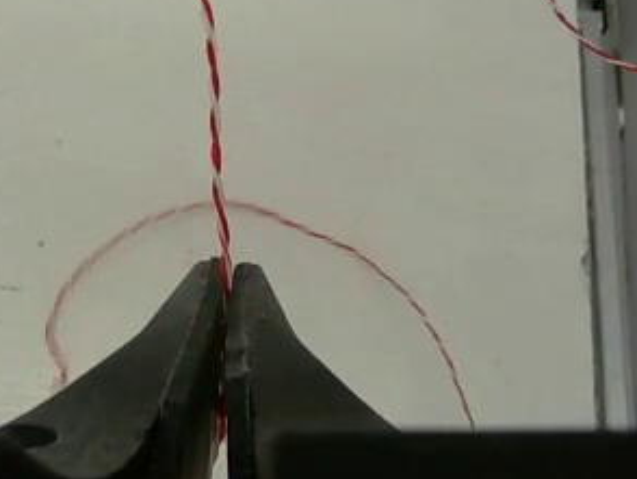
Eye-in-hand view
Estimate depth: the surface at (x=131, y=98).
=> About 14.5 inches
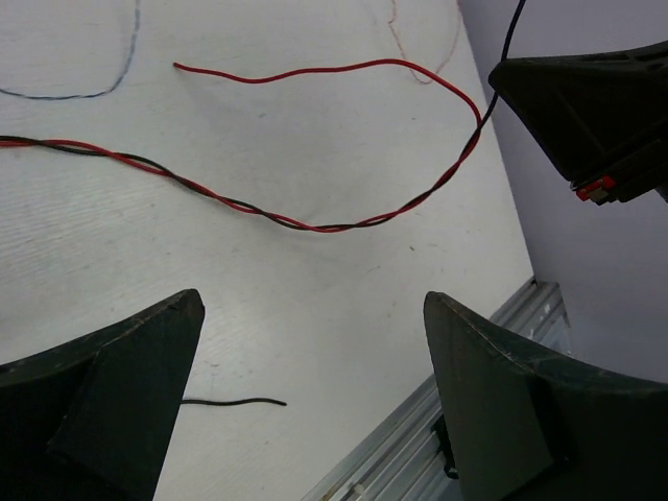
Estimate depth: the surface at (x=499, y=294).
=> About 24.2 inches
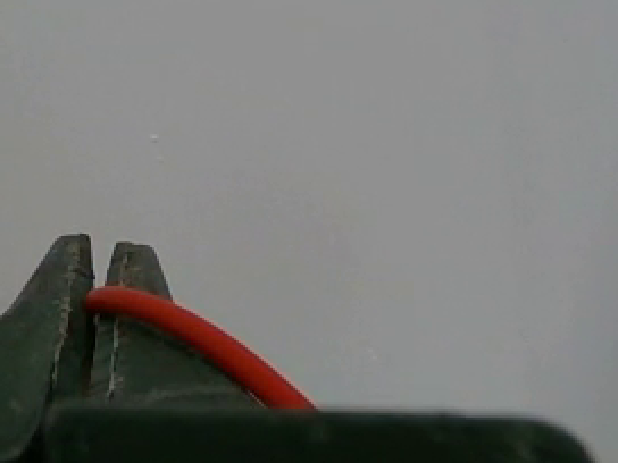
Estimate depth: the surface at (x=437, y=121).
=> About 8.7 inches
